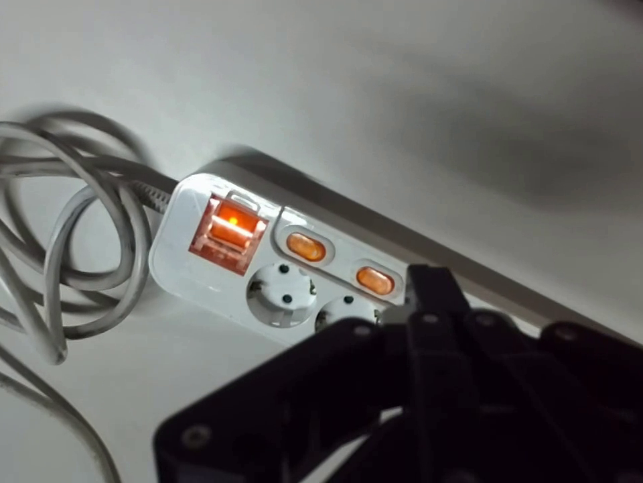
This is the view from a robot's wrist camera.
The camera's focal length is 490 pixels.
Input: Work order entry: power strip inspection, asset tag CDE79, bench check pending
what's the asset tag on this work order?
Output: CDE79
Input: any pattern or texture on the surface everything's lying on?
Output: No, it looks plain and pale, with just some soft shadows across it.
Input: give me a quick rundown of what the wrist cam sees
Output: A white power strip with round sockets and orange-red switches lies diagonally on a pale surface, with its cord coiled on the left. A black gripper comes in from the lower right and covers part of the strip.
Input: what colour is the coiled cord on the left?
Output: The coiled cord is light grey.
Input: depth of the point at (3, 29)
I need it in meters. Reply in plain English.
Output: By my estimate, the point at (3, 29) is 0.278 m from the camera.
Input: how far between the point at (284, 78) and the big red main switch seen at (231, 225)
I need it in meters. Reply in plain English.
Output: Between the point at (284, 78) and the big red main switch seen at (231, 225), the distance is 0.087 m.
